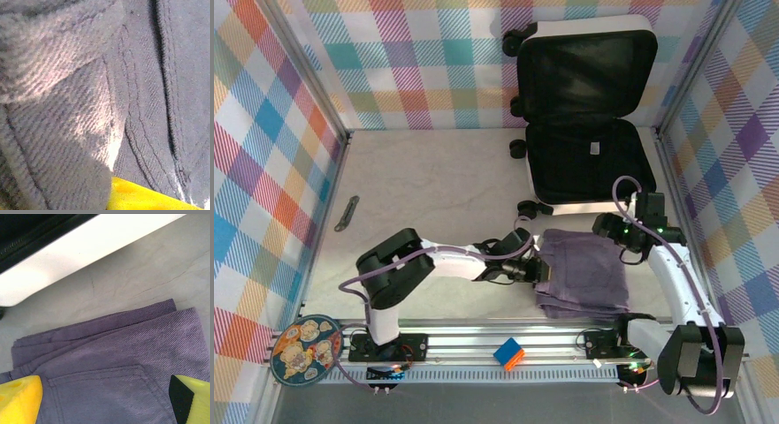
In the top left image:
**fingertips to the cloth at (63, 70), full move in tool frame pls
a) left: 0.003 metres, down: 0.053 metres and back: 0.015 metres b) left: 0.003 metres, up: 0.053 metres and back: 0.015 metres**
b)

